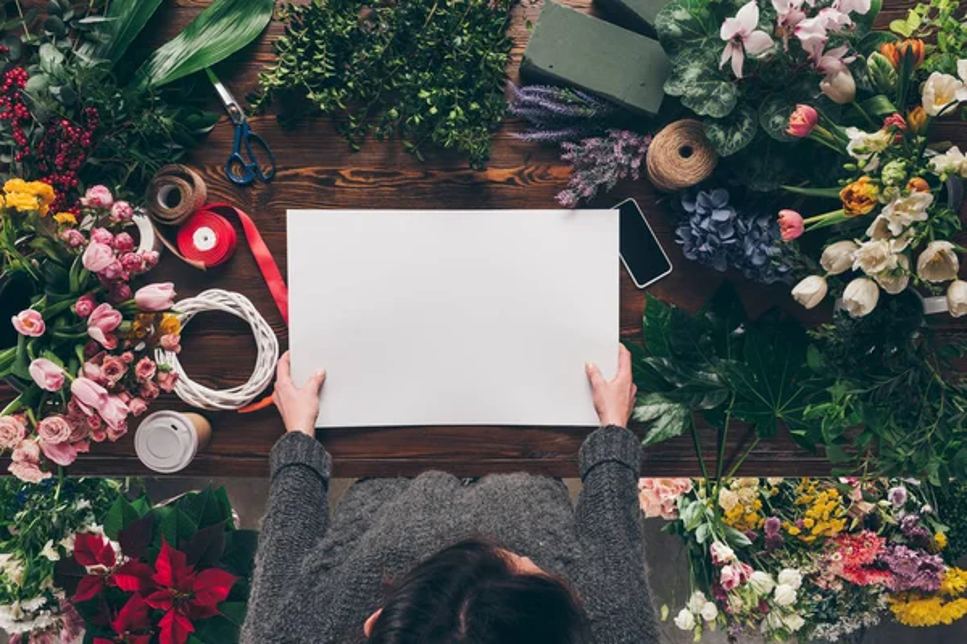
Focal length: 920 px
1. Would you mind estimating how wide the black smartphone @ (640, 247) is? In centimetres, please. Tell me briefly.
About 6 cm across.
2. Width across the red ribbon spool @ (207, 239), please. In centimetres, please. Tell me briefly.
Somewhere near 9 cm.
3. Work out how far the red ribbon spool @ (207, 239) is from the camera's viewpoint. In centimetres, please. Tell me briefly.
It's 137 cm away.
4. Real size comparison: the black smartphone @ (640, 247) versus the black scissors @ (247, 139). Which is bigger? Tell me briefly.
The black scissors, at its longest.
5. The spool of twine @ (680, 156): how wide? In centimetres, please. Tell me briefly.
Around 11 cm across.
